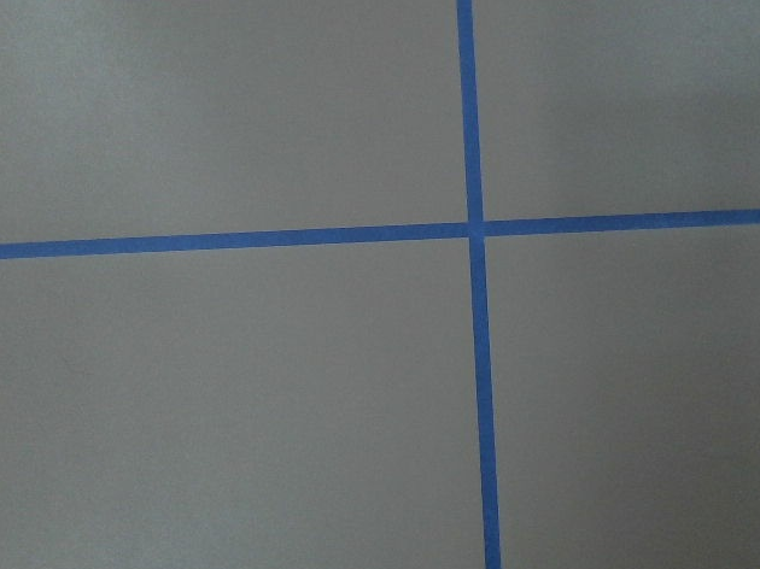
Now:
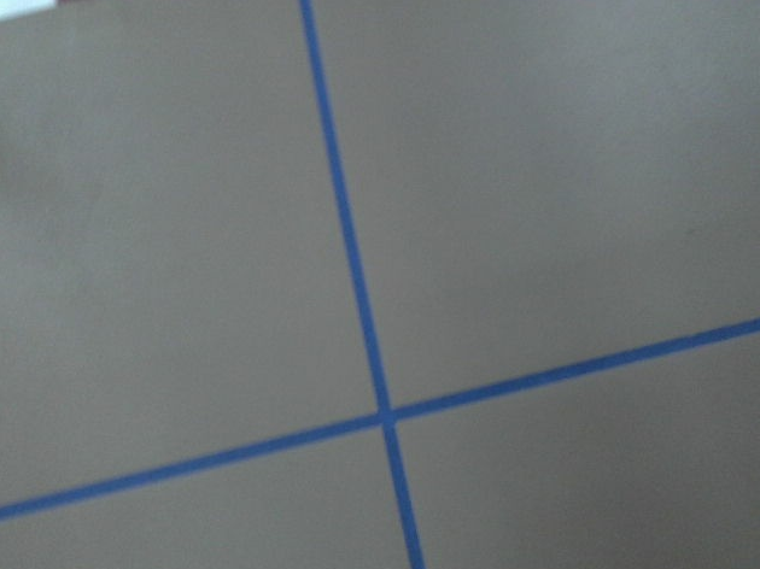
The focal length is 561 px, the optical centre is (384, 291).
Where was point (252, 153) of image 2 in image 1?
out of view
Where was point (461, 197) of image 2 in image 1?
[570, 43]
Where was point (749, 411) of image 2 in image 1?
out of view
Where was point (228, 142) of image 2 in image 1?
out of view
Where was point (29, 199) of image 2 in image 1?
out of view
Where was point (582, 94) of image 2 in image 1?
out of view
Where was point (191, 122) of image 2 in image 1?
out of view
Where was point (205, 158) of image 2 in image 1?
out of view
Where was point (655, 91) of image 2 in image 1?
out of view
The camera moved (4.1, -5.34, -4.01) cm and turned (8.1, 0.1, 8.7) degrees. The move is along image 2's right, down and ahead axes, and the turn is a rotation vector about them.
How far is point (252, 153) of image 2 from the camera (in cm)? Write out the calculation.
Match in image 1: out of view, so can't triangulate
Estimated depth: about 43.8 cm
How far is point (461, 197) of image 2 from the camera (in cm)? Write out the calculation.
Match in image 1: (570, 43)
Lens distortion: small
With the camera's turn undone = (570, 43) rotated by (-8.1, -0.1, -8.7) degrees = (527, 109)
Shift in y = 109 - 197 = -88 px
Pixels from centre = 109 - 291 = -182 px
Depth = (focal length * move down - pixels from centre * move ahead) / shift = (561 * (-5.34) - (-182) * (-4.01)) / (-88) = (-2995.74 - 729.82) / (-88) = -3725.56 / (-88) = 42.3 cm
